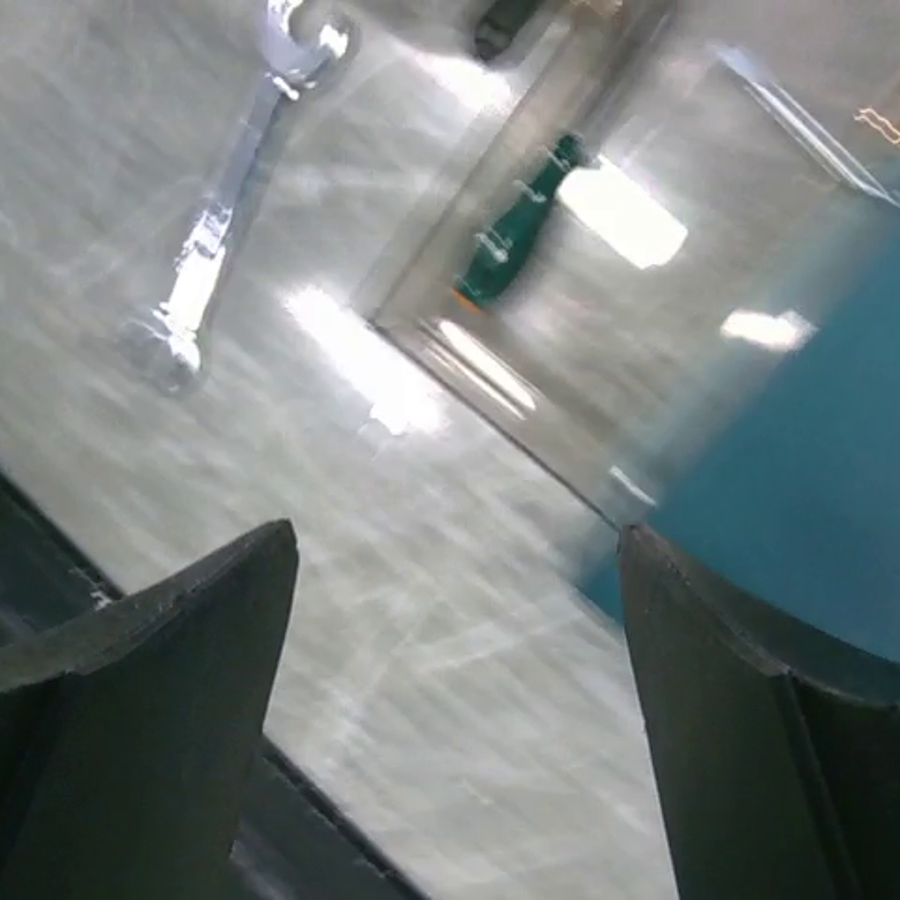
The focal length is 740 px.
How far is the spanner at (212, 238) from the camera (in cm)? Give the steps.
True size ≈ 19.6 cm
Edge pixels: (150, 380), (298, 43)
Size in pixels = sqrt((298 - 150)^2 + (380 - 43)^2) = 368 px
Distance = focal length * true size / size in pixels = 740 * 19.6 / 368 = 39.4 cm
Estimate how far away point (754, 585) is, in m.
0.20
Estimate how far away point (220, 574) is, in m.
0.11
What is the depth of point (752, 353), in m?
0.34
